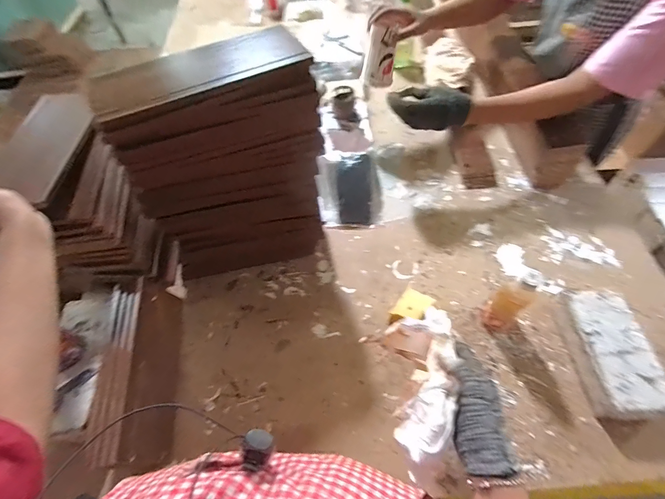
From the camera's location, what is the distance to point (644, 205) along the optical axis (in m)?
1.48

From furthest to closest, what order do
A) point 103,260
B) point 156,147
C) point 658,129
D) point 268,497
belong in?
point 658,129
point 103,260
point 156,147
point 268,497

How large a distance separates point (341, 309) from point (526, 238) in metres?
0.45

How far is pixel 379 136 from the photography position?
1.05m

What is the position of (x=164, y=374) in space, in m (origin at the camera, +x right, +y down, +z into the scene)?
(-0.305, 0.227, 0.605)

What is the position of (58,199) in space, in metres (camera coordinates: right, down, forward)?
(-0.435, -0.079, 0.529)

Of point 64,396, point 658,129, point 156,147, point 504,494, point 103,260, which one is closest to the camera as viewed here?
point 504,494

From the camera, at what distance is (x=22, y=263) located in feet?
1.34

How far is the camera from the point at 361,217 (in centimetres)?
81.5

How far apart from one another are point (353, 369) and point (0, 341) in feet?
1.62

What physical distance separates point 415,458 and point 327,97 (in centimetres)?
88.8

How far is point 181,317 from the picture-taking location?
68.7cm

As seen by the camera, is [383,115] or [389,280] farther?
[383,115]

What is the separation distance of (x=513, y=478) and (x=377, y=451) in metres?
0.25

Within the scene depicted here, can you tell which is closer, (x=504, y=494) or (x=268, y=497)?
(x=268, y=497)

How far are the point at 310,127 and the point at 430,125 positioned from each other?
326 mm

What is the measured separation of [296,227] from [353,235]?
0.16 meters

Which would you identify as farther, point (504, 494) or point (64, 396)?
point (64, 396)

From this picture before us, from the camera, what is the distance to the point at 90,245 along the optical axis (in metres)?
0.57

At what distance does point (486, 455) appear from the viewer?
0.35 m

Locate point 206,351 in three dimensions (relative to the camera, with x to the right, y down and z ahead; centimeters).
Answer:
(-25.1, 20.3, 66.4)

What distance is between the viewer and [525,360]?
621mm

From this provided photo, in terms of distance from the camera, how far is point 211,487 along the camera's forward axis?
23.0 cm
